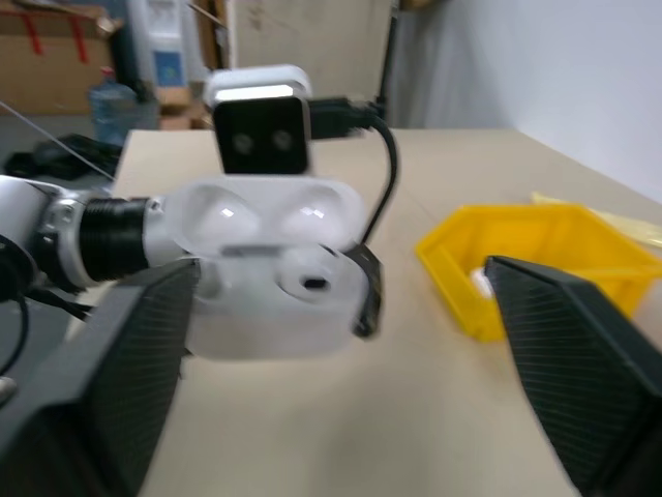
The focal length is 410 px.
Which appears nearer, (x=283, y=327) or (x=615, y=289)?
(x=283, y=327)

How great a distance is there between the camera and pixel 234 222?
0.15 meters

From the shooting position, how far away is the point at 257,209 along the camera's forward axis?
149 mm

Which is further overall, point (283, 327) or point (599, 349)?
point (283, 327)

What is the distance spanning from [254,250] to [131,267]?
0.14 metres

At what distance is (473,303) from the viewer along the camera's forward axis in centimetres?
34.6

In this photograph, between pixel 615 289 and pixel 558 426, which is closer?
pixel 558 426

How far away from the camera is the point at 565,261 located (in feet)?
1.44

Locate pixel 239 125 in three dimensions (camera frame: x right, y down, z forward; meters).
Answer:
(-0.035, -0.050, 0.166)

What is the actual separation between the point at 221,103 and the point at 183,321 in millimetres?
100

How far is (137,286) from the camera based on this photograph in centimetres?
7.8

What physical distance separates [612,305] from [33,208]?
0.948 ft

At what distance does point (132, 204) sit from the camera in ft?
0.81

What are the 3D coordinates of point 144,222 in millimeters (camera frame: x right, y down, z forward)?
(-107, -16, 242)

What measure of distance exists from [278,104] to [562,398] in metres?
0.14

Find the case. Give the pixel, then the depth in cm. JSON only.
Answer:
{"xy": [263, 269], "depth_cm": 13.7}

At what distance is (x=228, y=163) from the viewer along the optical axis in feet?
0.57

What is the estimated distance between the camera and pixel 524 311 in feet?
0.28
